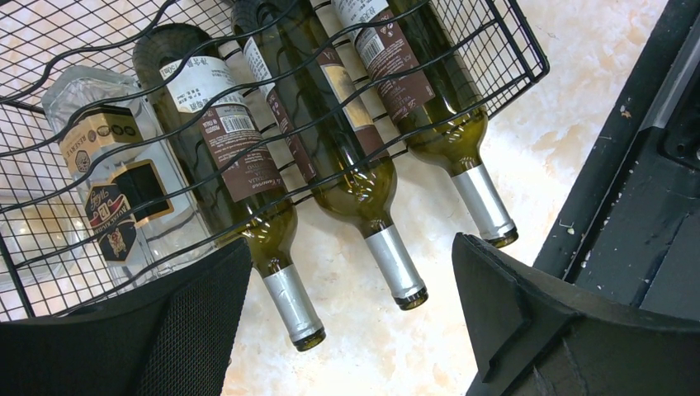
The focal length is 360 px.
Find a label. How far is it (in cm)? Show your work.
Location: (106, 127)
Edges: (62, 155), (132, 115)
Apparent span = sqrt((132 - 62)^2 + (155 - 115)^2) = 81 px
Real span ≈ 6.6 cm
Depth = focal length * real span / apparent span = 360 * 6.6 / 81 = 29.3 cm
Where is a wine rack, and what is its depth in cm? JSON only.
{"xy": [62, 33], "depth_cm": 37.4}
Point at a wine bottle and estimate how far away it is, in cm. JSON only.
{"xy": [248, 186], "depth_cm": 27.9}
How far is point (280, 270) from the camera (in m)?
0.295
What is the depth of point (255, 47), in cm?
28.7
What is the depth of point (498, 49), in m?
0.354
